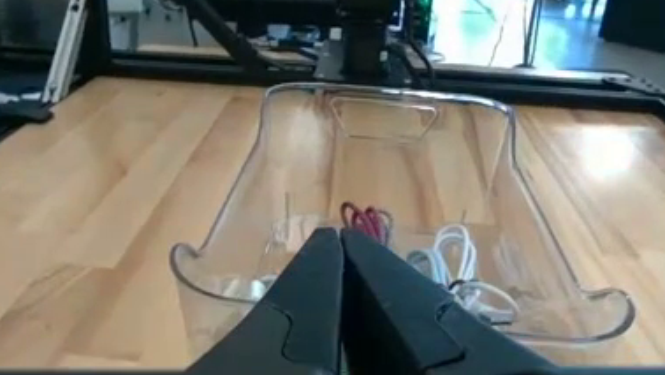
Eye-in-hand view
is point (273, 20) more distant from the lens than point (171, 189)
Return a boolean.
True

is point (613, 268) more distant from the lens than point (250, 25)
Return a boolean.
False

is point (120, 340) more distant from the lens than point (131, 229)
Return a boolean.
False

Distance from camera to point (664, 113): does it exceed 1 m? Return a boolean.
False

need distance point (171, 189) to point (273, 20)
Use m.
~0.670 m

